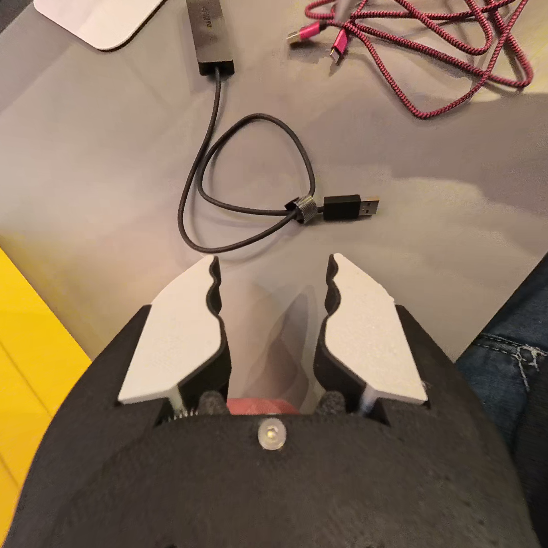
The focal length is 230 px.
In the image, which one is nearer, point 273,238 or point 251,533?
point 251,533

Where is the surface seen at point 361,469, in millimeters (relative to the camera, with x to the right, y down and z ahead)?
(17, 37, 44)

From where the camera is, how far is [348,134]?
0.183 meters

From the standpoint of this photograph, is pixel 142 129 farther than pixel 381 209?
Yes

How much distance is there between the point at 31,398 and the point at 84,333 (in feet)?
0.232

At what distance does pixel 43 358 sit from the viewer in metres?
0.149

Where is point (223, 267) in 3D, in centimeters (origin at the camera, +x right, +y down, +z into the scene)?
(-3.9, -0.5, 17.9)

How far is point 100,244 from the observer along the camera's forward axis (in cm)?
20.0

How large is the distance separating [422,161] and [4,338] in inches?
11.85

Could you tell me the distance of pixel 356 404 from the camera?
66 millimetres

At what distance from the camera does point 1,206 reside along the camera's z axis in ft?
0.741

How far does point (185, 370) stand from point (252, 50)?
0.277 metres

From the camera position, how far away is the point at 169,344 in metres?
0.073

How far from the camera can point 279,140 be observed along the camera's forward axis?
19.1 centimetres

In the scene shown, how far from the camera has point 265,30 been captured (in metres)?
0.214

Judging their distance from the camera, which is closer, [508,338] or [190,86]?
[508,338]

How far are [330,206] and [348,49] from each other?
151 mm
